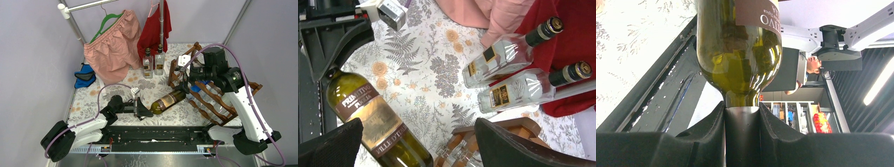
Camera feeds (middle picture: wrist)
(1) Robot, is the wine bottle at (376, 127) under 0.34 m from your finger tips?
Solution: yes
